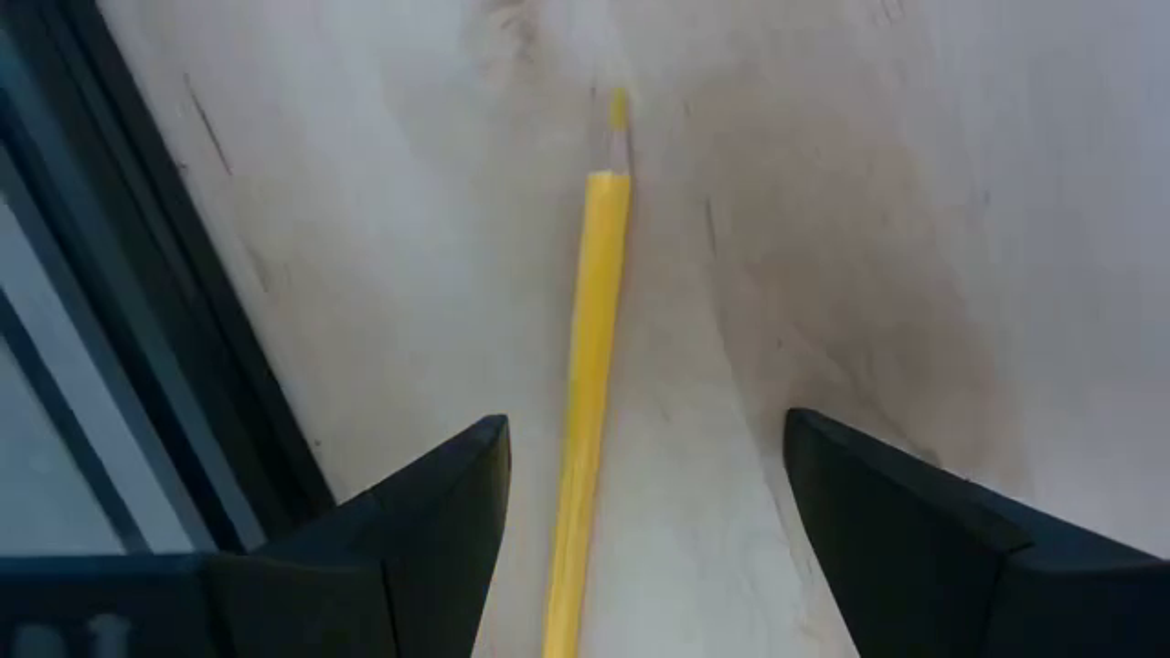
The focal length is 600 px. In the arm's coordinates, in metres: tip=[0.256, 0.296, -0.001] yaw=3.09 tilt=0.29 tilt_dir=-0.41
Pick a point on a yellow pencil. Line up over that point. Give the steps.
Yellow pencil: pixel (607, 194)
Where the gripper would land: (649, 432)
Gap right in the picture ~ -0.007 m
Gap up in the picture ~ 0.044 m
Picture right, in the arm's axes = (cos(yaw), sin(yaw)) = (cos(3.09), sin(3.09)) = (-0.999, 0.052)
Picture up, in the arm's axes = (-sin(yaw), cos(yaw)) = (-0.052, -0.999)
Move = gap right * picture right + gap up * picture up = -0.007 * (-0.999, 0.052) + 0.044 * (-0.052, -0.999) = (0.005, -0.044) m
Goal = tip + move = (0.256, 0.296) + (0.005, -0.044) = (0.261, 0.252) m
Distance to move = sqrt(0.005**2 + (-0.044)**2) = 0.044 m
Lined up already (within 0.02 m)? 0.044 >= 0.02, so no
